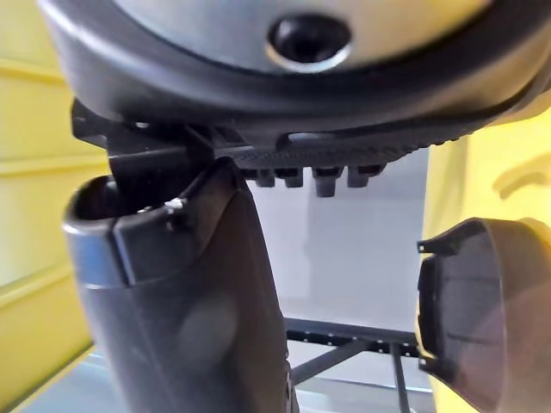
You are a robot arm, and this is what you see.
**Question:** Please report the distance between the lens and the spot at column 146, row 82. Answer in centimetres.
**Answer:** The depth is 5.2 cm.

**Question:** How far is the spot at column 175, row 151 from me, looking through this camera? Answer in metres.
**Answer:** About 0.064 m.

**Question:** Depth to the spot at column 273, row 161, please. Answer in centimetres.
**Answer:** The camera is 8.8 cm from the spot at column 273, row 161.

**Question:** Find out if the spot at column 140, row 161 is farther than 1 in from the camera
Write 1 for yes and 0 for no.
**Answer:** 1

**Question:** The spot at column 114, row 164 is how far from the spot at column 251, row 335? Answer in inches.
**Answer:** Best guess: 2.2 in.

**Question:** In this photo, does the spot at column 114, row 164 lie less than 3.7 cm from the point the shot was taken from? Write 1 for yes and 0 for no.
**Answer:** 0

